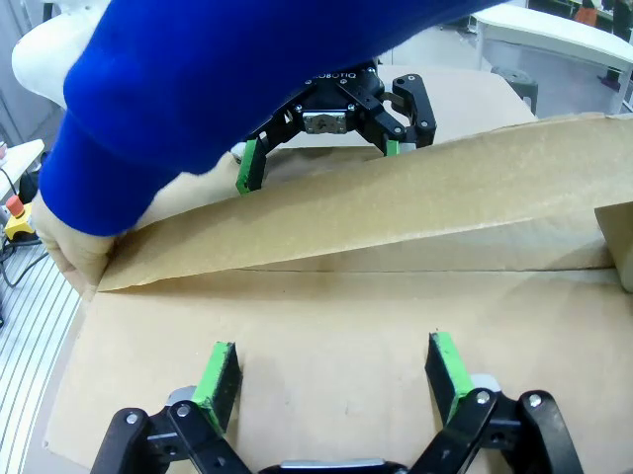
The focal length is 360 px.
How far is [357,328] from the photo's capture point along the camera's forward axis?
16.8 cm

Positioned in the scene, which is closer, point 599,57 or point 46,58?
point 46,58

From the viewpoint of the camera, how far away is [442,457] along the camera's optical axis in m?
0.077

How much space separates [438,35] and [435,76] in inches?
141.69

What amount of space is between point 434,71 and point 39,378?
0.887 meters

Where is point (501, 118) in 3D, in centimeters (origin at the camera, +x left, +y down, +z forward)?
(-29.4, -20.1, 49.4)

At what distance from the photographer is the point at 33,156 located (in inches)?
26.12

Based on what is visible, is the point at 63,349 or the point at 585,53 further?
the point at 585,53

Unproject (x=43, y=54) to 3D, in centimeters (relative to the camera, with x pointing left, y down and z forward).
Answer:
(38.0, -26.3, 33.5)

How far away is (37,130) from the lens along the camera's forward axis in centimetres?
238.0

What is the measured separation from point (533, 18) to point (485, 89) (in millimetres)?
1015

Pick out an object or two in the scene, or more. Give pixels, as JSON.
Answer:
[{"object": "tape strip", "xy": [395, 208]}]

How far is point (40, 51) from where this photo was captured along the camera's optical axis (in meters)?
0.330

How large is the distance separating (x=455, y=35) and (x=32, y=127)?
4.435 metres

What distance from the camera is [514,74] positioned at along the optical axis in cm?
170.6

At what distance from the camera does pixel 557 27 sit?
1.008m

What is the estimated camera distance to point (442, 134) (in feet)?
1.525

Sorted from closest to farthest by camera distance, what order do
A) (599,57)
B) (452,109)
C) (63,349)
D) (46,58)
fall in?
1. (63,349)
2. (46,58)
3. (452,109)
4. (599,57)
